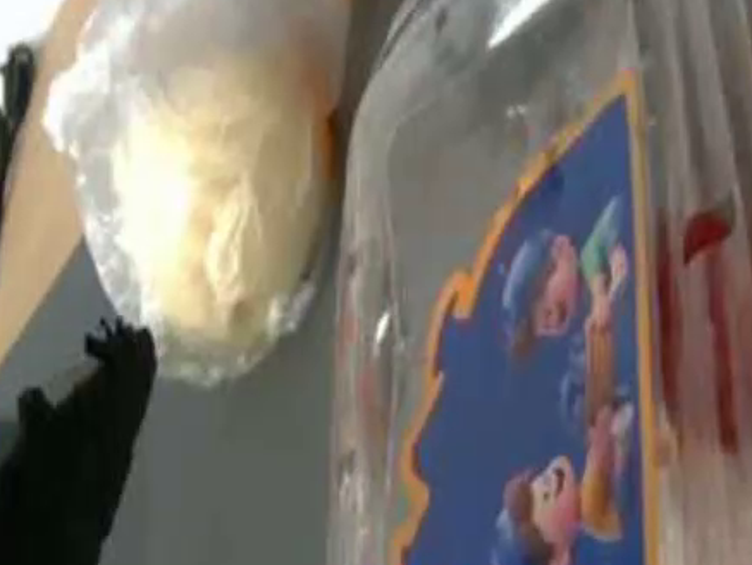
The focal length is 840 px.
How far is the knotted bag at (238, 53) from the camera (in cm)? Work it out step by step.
Real size ≈ 8.2 cm
Endpoints: (86, 24), (345, 74)
Size in pixels = √((345 − 86)² + (74 − 24)²) = 264 px
Distance from the camera = focal length × real size / size in pixels = 840 × 8.2 / 264 = 26.1 cm
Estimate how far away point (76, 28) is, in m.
0.65
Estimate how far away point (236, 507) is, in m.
0.27
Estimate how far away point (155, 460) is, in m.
0.33
